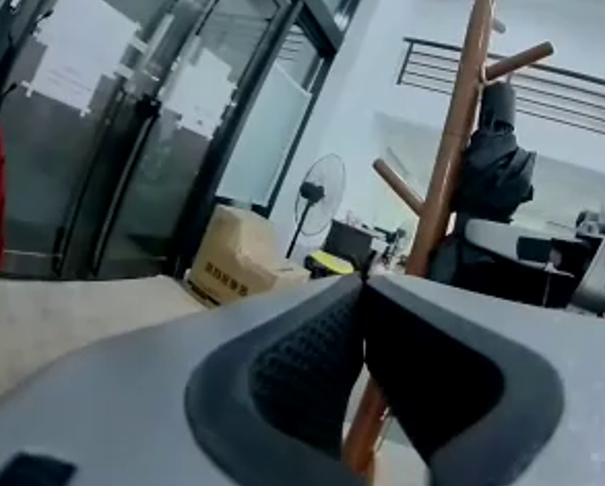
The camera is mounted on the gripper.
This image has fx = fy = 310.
Judging by eye, the umbrella @ x=494, y=172 is 0.25 m from the camera.
The distance between the lens and the spot at pixel x=500, y=9 is 2.84 m.
The depth of the spot at pixel x=246, y=168 is 2.61 m.
Along the camera's viewing axis, the spot at pixel x=358, y=52 is 2.63 m out.
The spot at pixel x=345, y=245 sits 3.06 m from the camera.
The photo places the spot at pixel x=347, y=245 at a depth of 3.06 m.
